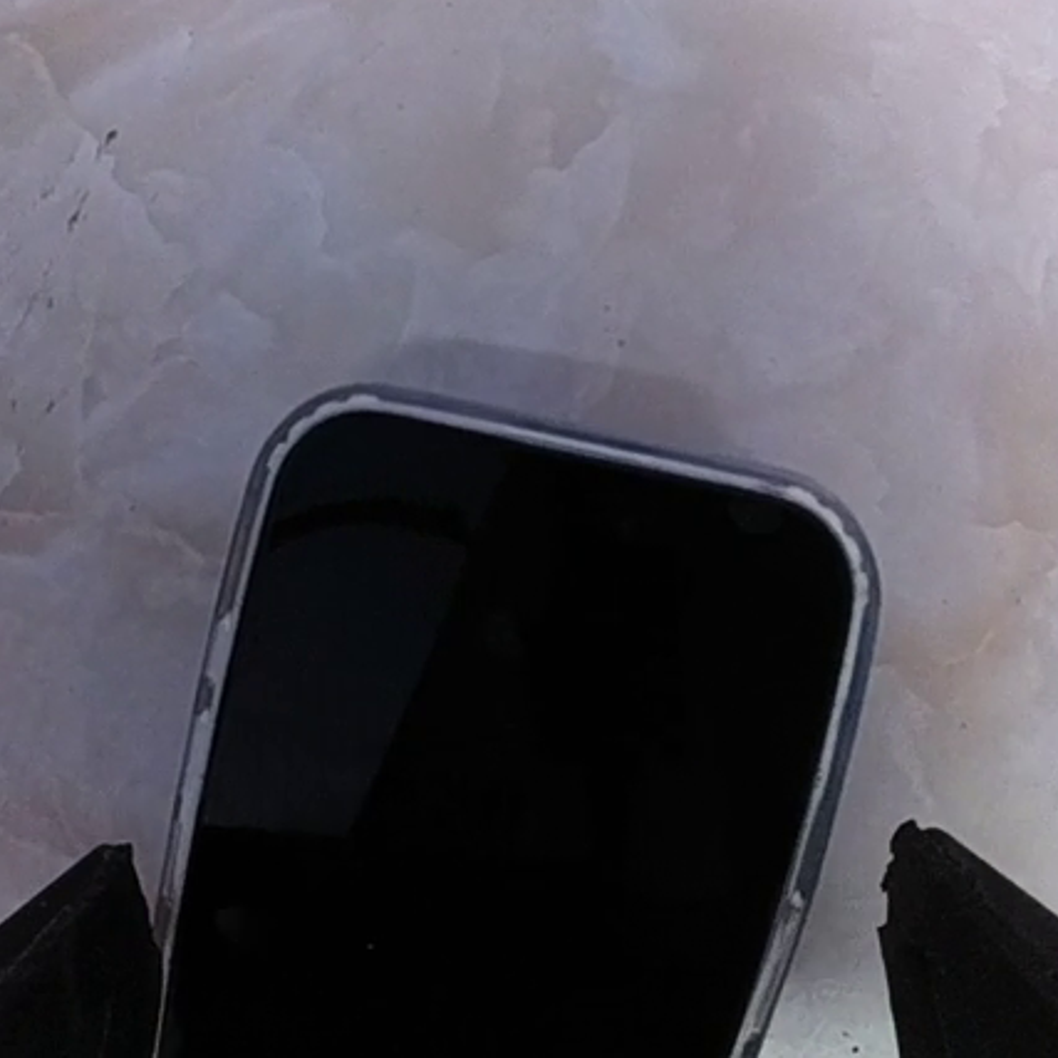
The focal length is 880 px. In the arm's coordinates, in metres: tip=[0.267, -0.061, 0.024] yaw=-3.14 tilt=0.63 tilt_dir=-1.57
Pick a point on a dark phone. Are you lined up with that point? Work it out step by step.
Dark phone: pixel (519, 764)
Where the gripper would land, going straight down: (518, 888)
Gap right in the picture: about 0.001 m
Gap up in the picture: about 0.016 m
Picture right, in the arm's axes = (cos(yaw), sin(yaw)) = (cos(-3.14), sin(-3.14)) = (-1.000, -0.002)
Picture up, in the arm's axes = (-sin(yaw), cos(yaw)) = (0.002, -1.000)
Move = gap right * picture right + gap up * picture up = 0.001 * (-1.000, -0.002) + 0.016 * (0.002, -1.000) = (-0.001, -0.016) m
Target = tip + move = (0.267, -0.061) + (-0.001, -0.016) = (0.266, -0.077) m
Length of the move = sqrt((-0.001)^2 + (-0.016)^2) = 0.016 m
Lined up (within 0.02 m)? 0.016 < 0.02, so yes
